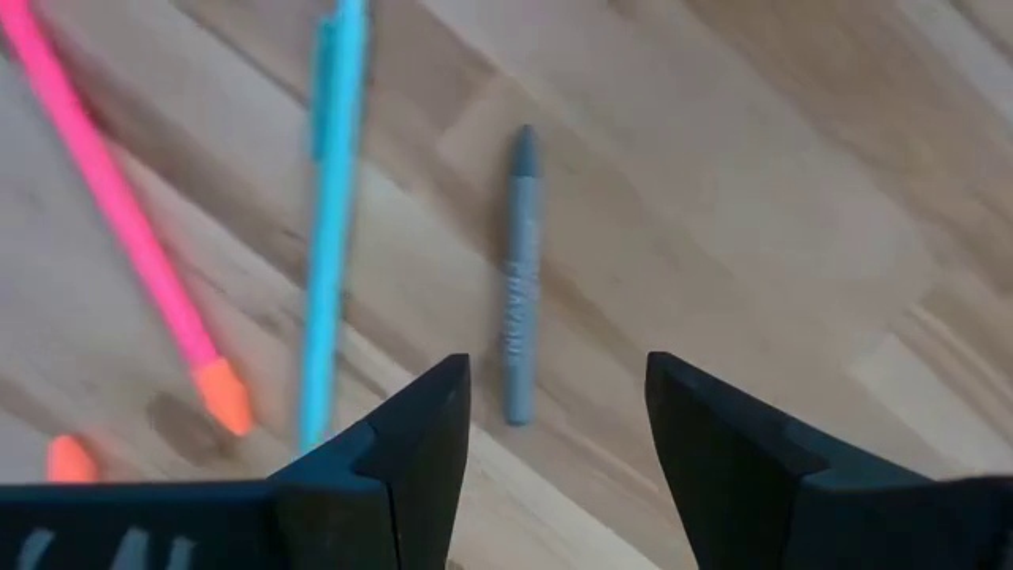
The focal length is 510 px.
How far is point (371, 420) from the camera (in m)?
0.073
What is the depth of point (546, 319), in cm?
15.8
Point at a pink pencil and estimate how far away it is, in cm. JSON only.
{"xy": [127, 222], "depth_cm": 15.3}
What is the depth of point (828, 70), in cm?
14.1
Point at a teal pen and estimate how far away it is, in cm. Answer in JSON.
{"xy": [330, 222], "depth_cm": 14.9}
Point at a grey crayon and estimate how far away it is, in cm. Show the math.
Location: (518, 271)
Endpoints: (518, 425), (526, 126)
Span in the image = sqrt((526 - 518)^2 + (425 - 126)^2) = 299 px
Physical span: about 9.1 cm
Depth = focal length * physical span / span in the image = 510 * 9.1 / 299 = 15.5 cm
